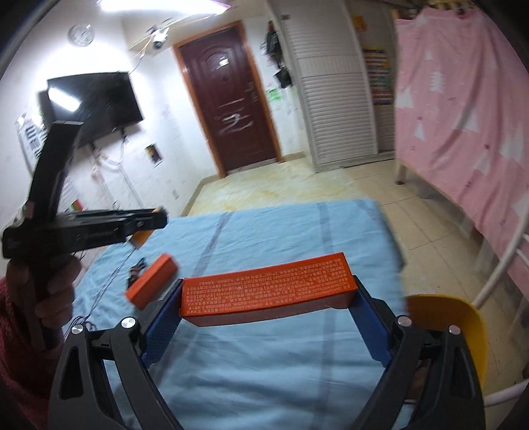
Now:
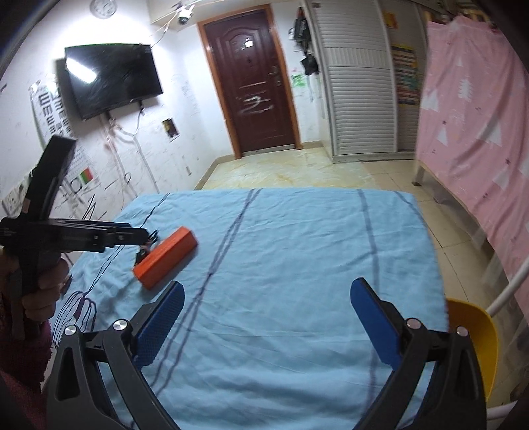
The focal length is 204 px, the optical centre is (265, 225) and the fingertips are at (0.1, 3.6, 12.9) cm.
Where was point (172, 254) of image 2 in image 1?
[157, 278]
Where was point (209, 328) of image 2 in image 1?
[189, 337]
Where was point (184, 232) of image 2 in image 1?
[165, 258]
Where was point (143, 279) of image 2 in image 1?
[135, 301]
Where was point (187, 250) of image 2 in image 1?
[169, 274]
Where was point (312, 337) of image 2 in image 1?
[273, 340]
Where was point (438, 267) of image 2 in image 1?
[400, 268]
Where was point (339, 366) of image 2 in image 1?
[299, 365]
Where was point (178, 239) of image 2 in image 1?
[160, 265]
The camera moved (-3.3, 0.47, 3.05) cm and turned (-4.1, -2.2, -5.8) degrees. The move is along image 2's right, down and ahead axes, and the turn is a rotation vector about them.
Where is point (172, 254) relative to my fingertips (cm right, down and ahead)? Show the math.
In image 1: (157, 278)
Lens distortion: too large to triangulate
Estimated depth ~ 22.8 cm
Right of the camera ~ -11.3 cm
Down from the camera ~ 3.5 cm
From the fingertips = (right, down, depth) - fingertips = (-11.3, 3.5, 22.8) - (0.1, 3.6, 12.9) = (-11.4, -0.1, 9.9) cm
Between the fingers? no
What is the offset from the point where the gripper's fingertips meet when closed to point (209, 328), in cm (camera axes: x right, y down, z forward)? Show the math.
In image 1: (189, 337)
Lens distortion: too large to triangulate
Estimated depth ~ 16.0 cm
Right of the camera ~ -5.0 cm
Down from the camera ~ 9.1 cm
From the fingertips = (right, down, depth) - fingertips = (-5.0, 9.1, 16.0) - (0.1, 3.6, 12.9) = (-5.1, 5.5, 3.1) cm
Between the fingers? no
